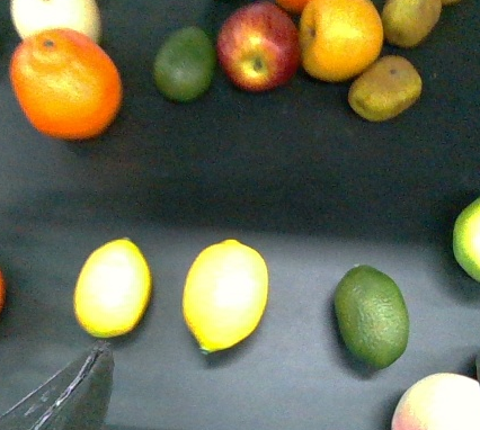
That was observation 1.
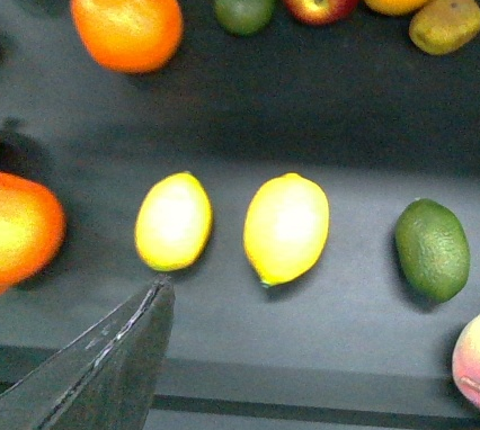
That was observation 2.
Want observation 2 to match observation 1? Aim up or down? Up.
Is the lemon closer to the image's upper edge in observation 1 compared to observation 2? No.
